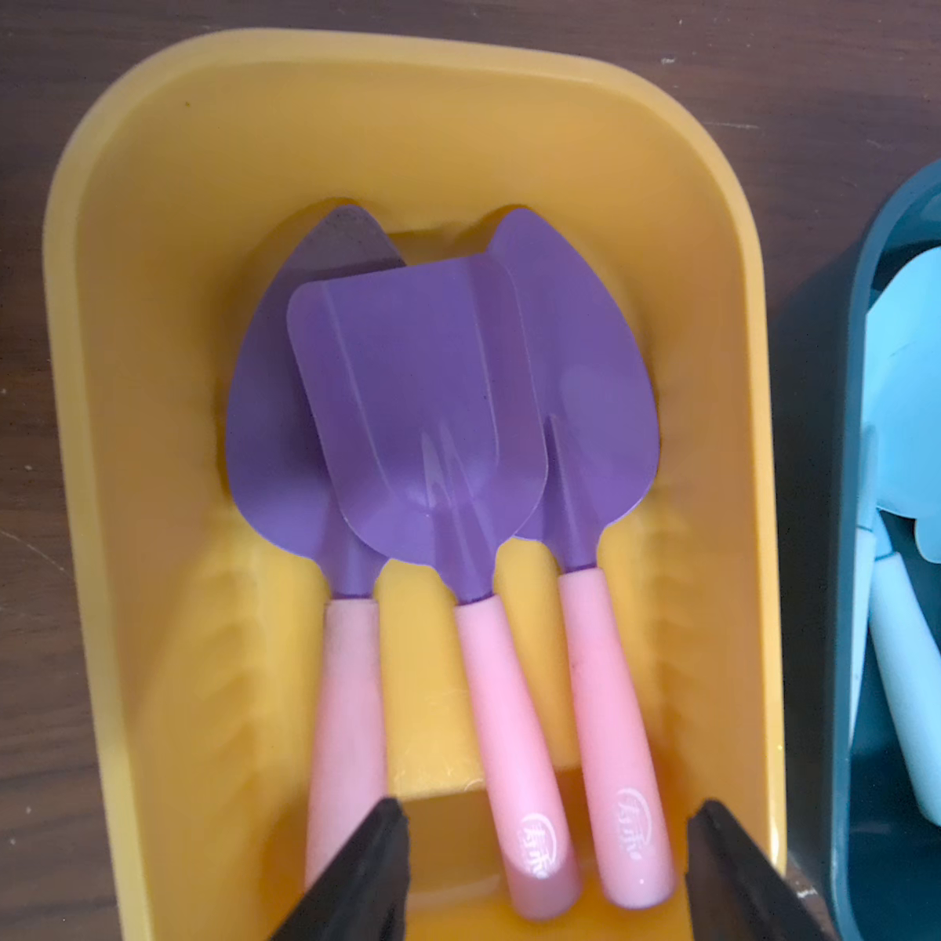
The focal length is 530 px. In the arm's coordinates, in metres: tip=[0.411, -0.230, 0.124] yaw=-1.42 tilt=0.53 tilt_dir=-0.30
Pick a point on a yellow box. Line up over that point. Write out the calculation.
Yellow box: at (157, 325)
Going straight down, the gripper lands at: (481, 656)
Offset right in the picture ~ -0.085 m
Offset up in the picture ~ 0.091 m
Picture right, in the arm's axes = (cos(yaw), sin(yaw)) = (cos(-1.42), sin(-1.42)) = (0.150, -0.989)
Picture up, in the arm's axes = (-sin(yaw), cos(yaw)) = (0.989, 0.150)
Move = offset right * picture right + offset up * picture up = -0.085 * (0.150, -0.989) + 0.091 * (0.989, 0.150) = (0.077, 0.098) m
Goal = tip + move = (0.411, -0.230) + (0.077, 0.098) = (0.488, -0.132) m
Distance to move = sqrt(0.077**2 + 0.098**2) = 0.125 m
Lined up before moving (within 0.02 m)? 0.125 >= 0.02, so no
